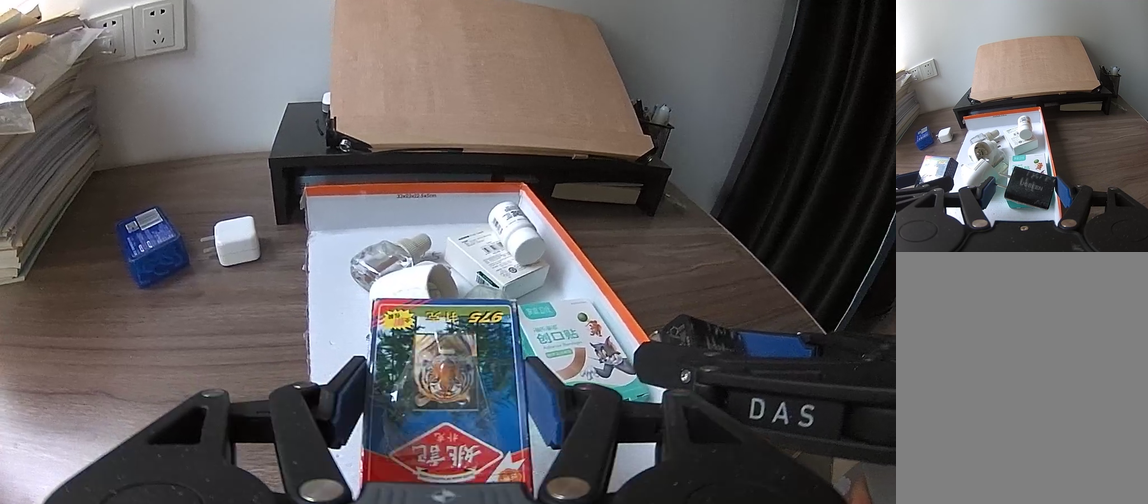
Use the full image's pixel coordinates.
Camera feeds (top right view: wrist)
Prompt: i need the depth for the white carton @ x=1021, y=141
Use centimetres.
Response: 33.3 cm

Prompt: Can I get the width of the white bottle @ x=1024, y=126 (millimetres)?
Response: 32 mm

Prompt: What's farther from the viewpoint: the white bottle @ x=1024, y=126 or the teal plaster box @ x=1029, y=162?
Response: the white bottle

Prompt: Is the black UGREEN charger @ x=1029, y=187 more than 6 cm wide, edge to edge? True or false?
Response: false

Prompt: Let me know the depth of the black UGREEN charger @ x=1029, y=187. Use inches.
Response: 5.0 in

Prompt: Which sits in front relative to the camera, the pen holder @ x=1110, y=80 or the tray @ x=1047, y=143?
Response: the tray

